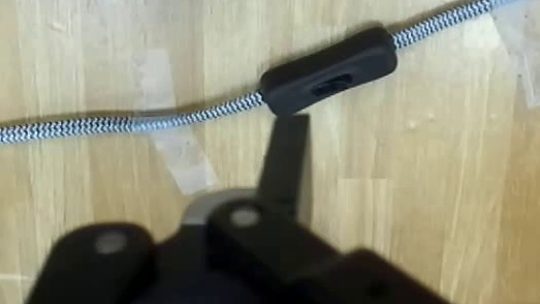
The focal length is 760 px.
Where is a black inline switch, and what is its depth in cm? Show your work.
Location: (358, 59)
Opposite edges: (263, 98), (393, 45)
Size in the image = sqrt((393 - 263)**2 + (98 - 45)**2) = 140 px
Physical size ~ 5.9 cm
Distance from the camera = focal length * physical size / size in the image = 760 * 5.9 / 140 = 32.0 cm
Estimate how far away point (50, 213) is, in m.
0.351
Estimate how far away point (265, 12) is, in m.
0.326
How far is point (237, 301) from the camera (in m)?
0.112
